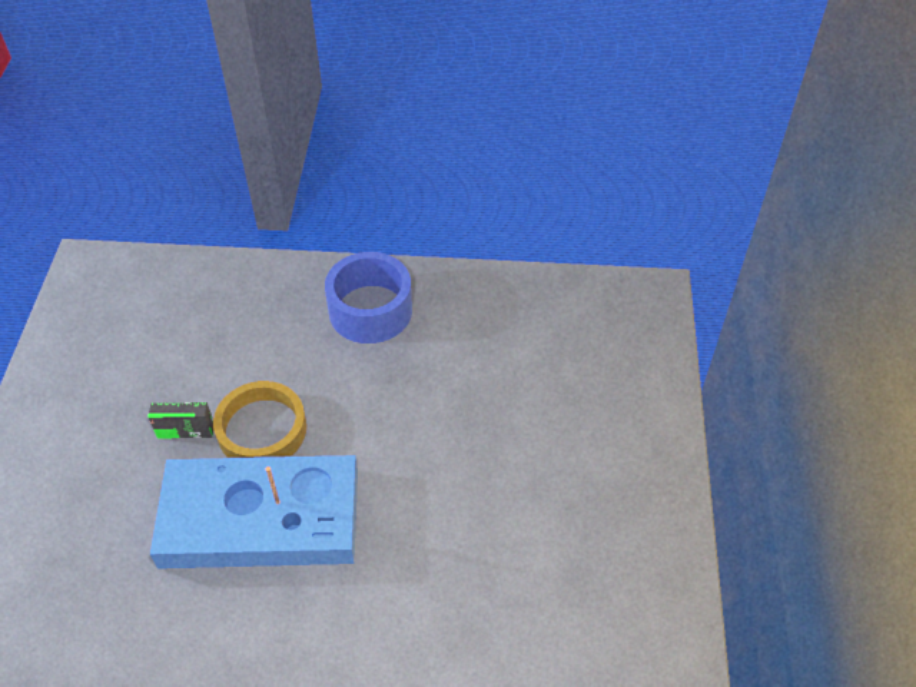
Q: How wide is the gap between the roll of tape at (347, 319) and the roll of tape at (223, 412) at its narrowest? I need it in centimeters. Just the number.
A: 9.9
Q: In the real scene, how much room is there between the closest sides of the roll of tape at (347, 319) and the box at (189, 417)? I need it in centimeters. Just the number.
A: 17.3
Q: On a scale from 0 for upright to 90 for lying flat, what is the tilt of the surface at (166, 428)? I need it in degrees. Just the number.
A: 0
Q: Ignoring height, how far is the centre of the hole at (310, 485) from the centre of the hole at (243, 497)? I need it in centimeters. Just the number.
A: 6.5
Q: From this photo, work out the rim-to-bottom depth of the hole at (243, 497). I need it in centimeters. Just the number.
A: 1.8
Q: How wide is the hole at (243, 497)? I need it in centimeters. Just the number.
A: 3.9
